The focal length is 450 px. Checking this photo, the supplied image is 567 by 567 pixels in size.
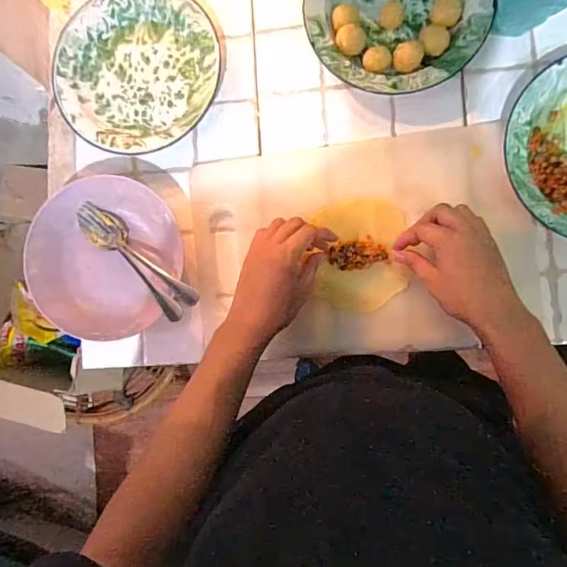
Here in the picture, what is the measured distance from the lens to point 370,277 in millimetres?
538

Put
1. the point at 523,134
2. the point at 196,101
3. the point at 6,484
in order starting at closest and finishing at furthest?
1. the point at 523,134
2. the point at 196,101
3. the point at 6,484

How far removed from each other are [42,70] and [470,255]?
58.8cm

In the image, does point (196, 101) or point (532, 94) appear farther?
point (196, 101)

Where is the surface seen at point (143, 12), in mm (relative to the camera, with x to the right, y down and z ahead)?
(-180, -347, 595)

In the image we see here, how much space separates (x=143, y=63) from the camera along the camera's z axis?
0.596m

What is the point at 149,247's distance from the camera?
567 mm

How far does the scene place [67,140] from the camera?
606 millimetres

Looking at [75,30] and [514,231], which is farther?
[75,30]

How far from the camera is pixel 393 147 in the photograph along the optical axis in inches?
21.91

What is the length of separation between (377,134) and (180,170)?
0.253 m

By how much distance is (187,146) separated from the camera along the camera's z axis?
0.585m

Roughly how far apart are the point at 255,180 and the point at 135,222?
158mm

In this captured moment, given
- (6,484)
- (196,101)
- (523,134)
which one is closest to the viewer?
(523,134)

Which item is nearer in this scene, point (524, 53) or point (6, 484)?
point (524, 53)

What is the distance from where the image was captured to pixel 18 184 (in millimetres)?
841

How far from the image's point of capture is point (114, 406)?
1.053 meters

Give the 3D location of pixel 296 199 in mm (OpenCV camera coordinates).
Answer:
(16, -102, 556)

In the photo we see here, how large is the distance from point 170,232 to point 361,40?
32.5cm

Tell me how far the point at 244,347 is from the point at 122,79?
40.1 cm

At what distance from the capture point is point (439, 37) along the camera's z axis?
1.806 feet

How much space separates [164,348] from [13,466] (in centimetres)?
122.3

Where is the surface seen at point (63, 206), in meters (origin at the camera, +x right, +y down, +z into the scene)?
(-0.272, -0.094, 0.553)
